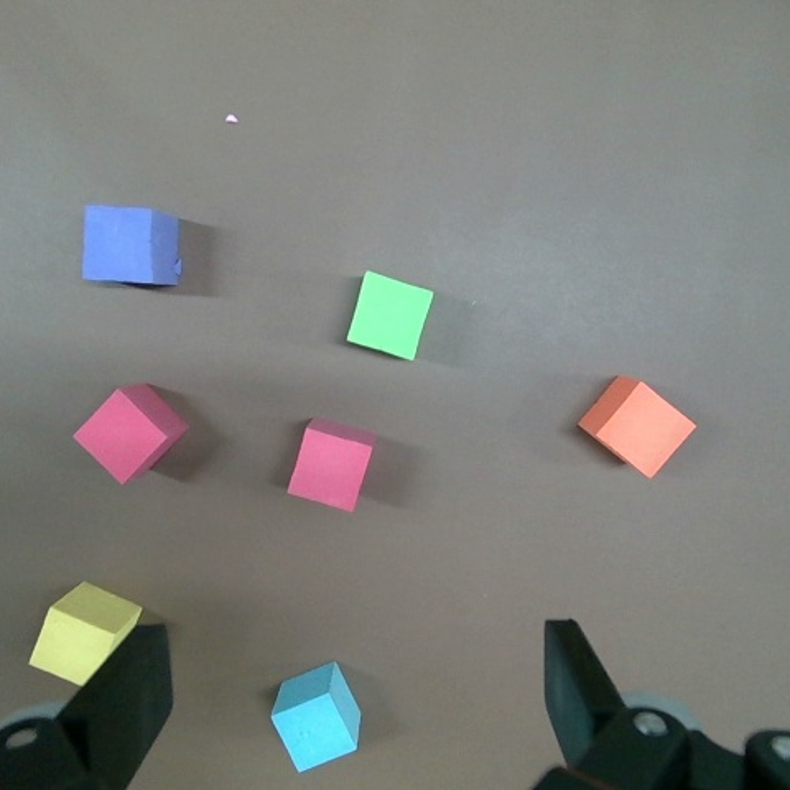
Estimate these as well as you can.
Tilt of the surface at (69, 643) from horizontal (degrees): 2
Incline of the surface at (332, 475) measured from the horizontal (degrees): 1
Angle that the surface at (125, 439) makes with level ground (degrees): 1
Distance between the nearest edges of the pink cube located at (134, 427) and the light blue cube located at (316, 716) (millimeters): 238
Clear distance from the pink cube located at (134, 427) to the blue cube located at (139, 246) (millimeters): 88
